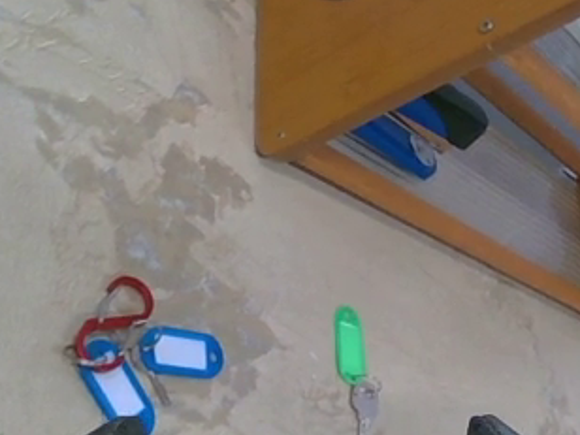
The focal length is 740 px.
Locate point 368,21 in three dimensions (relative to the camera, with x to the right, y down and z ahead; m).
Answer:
(0.042, -0.102, 0.399)

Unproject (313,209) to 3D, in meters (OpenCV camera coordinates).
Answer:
(0.015, -0.004, 0.458)

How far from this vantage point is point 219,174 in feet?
1.35

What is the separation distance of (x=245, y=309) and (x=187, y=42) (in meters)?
0.15

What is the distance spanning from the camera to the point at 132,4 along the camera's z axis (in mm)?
405

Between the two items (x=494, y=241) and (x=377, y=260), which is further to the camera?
(x=494, y=241)

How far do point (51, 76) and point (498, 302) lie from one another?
1.306 ft

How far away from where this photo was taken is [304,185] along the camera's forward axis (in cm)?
45.9

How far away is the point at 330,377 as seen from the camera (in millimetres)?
421

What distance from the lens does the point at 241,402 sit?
14.46 inches

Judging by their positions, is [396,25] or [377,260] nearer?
[396,25]

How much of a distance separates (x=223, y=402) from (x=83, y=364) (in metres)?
0.08

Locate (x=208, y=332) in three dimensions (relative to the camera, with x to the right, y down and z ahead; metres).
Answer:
(-0.041, 0.058, 0.367)

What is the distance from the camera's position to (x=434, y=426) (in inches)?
18.87

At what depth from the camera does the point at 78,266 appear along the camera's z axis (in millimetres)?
328

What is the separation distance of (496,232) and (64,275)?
0.41m

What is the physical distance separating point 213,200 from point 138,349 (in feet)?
0.33

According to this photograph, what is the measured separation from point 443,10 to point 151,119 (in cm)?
15.5

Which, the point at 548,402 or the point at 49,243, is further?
the point at 548,402

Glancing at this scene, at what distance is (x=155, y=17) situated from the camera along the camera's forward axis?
413 mm

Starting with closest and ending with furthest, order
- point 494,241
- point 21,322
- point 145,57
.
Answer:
point 21,322
point 145,57
point 494,241

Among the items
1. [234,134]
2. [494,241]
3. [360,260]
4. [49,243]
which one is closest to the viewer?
[49,243]

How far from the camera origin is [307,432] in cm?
39.3
